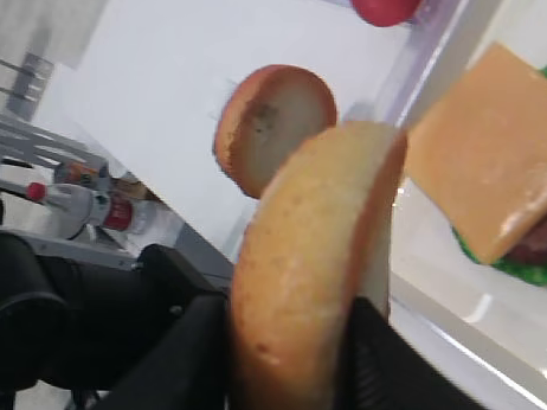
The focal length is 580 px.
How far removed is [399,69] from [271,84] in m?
0.09

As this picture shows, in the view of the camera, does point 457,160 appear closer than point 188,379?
No

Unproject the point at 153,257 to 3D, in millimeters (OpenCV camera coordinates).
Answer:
(-107, 47, 516)

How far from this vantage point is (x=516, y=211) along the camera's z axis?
0.908 feet

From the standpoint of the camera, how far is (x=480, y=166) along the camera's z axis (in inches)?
11.67

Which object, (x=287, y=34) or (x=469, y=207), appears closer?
(x=469, y=207)

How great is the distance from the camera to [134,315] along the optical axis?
456mm

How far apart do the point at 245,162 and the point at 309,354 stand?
0.28 metres

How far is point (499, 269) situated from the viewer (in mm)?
303

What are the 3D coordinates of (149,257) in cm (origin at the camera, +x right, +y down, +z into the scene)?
(-11.1, 4.7, 52.0)

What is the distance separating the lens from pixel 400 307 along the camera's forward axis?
1.122 feet

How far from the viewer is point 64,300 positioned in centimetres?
40.4

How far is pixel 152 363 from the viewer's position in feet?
0.29

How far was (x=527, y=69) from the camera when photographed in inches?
11.62

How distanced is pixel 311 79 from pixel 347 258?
300 mm

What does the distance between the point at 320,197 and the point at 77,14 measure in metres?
2.77

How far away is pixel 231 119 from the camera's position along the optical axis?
35.9 cm

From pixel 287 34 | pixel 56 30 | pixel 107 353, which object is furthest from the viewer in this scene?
pixel 56 30

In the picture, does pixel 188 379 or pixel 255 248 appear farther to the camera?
pixel 255 248

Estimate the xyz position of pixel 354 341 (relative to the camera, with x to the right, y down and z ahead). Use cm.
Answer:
(1.4, 2.4, 9.9)

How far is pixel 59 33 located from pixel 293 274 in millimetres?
2854

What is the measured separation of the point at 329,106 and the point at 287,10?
5.68 inches

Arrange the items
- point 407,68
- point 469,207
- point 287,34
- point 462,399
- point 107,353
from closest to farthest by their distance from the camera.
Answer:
point 462,399 → point 469,207 → point 407,68 → point 107,353 → point 287,34
